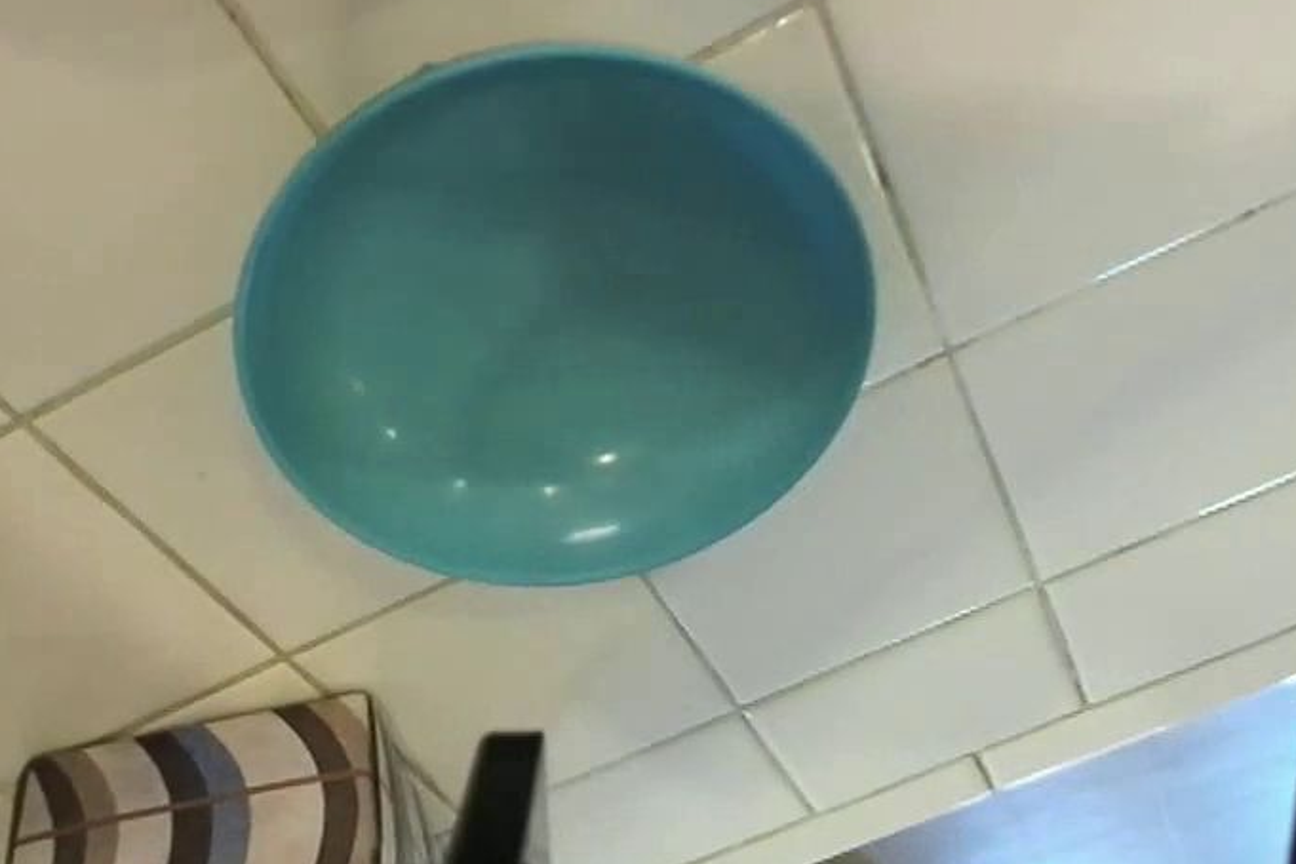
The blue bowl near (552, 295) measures 141 mm across.
